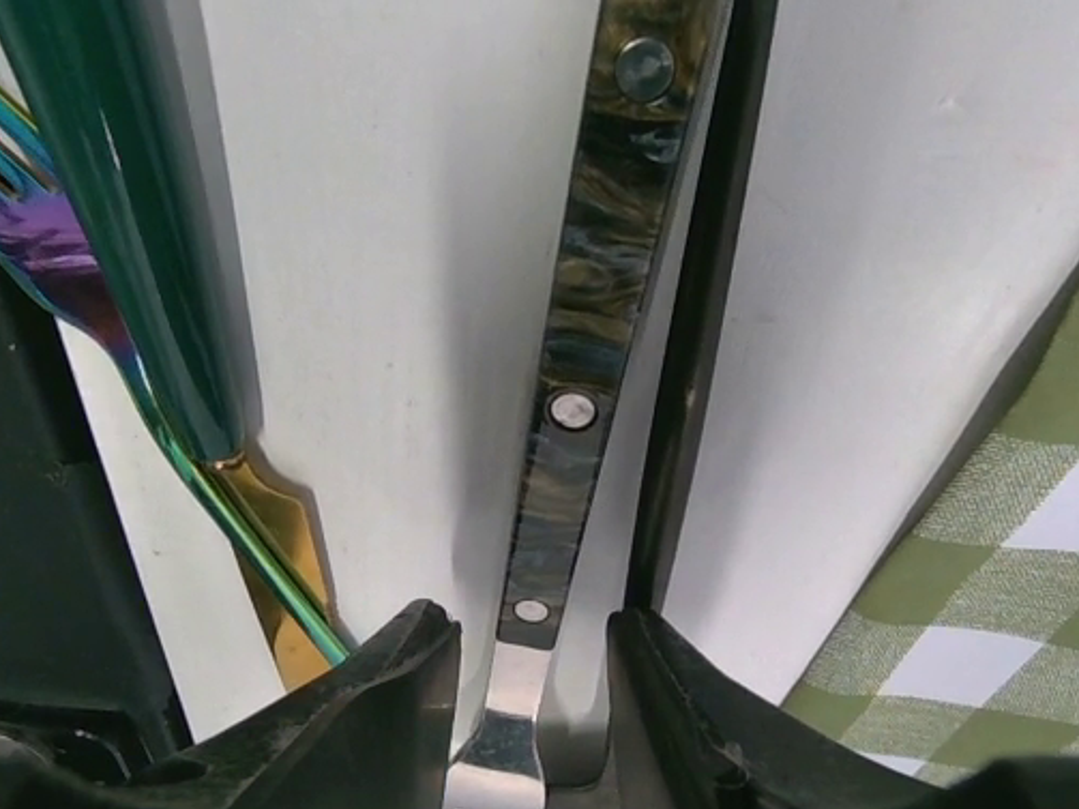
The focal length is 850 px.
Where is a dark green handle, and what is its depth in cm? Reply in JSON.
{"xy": [82, 54], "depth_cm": 8.9}
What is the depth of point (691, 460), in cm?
13.3
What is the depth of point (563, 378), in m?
0.122
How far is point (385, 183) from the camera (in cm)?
10.8
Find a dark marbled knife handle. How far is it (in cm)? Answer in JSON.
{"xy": [659, 48], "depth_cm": 8.9}
